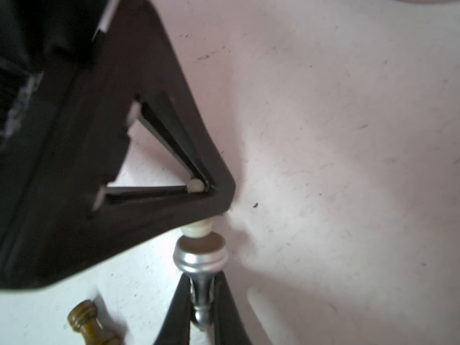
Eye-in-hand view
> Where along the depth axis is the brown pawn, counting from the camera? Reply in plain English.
In this image, the depth of the brown pawn is roughly 4.3 inches.
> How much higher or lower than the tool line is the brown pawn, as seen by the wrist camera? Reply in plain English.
In the wrist view, the vertical jog that puts the tool tip in line with the brown pawn is 1.2 inches down.
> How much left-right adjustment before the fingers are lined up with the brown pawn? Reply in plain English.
I need to move sideways to line up with the brown pawn, and the move is 2.7 inches left.
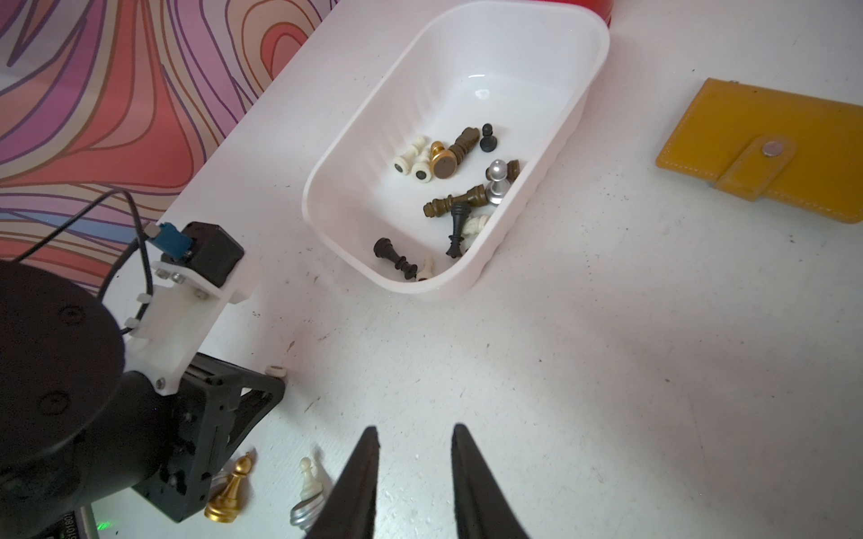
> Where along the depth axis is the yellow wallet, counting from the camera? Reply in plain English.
In this image, the depth of the yellow wallet is roughly 7.7 inches.
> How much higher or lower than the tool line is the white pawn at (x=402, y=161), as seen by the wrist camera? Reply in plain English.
In the wrist view, the vertical jog that puts the tool tip in line with the white pawn at (x=402, y=161) is 1.6 inches up.
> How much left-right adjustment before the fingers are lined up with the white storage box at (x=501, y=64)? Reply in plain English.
I need to move sideways to line up with the white storage box, and the move is 3.2 inches right.
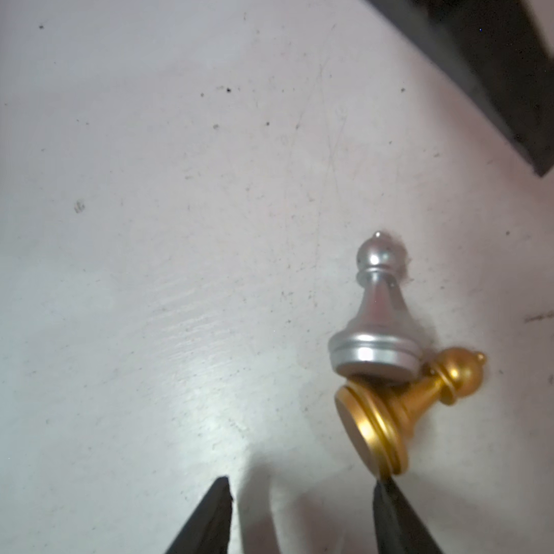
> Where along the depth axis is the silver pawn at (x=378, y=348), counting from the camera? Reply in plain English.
In this image, the depth of the silver pawn at (x=378, y=348) is roughly 3.6 inches.
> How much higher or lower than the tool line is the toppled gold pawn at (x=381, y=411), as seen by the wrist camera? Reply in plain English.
In the wrist view, the vertical jog that puts the tool tip in line with the toppled gold pawn at (x=381, y=411) is 1.0 inches up.
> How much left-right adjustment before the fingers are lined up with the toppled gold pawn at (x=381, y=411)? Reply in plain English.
I need to move sideways to line up with the toppled gold pawn at (x=381, y=411), and the move is 0.7 inches right.
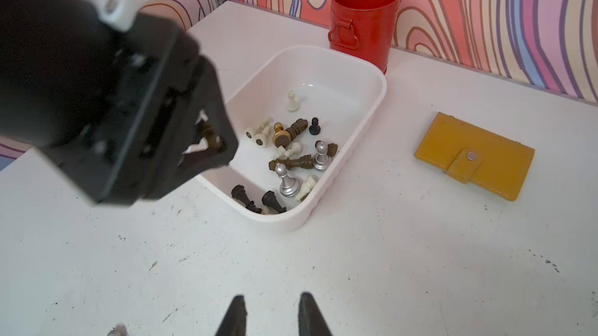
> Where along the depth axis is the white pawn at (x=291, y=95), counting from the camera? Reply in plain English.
In this image, the depth of the white pawn at (x=291, y=95) is roughly 16.4 inches.
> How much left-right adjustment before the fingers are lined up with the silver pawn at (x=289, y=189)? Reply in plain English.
I need to move sideways to line up with the silver pawn at (x=289, y=189), and the move is 0.6 inches right.
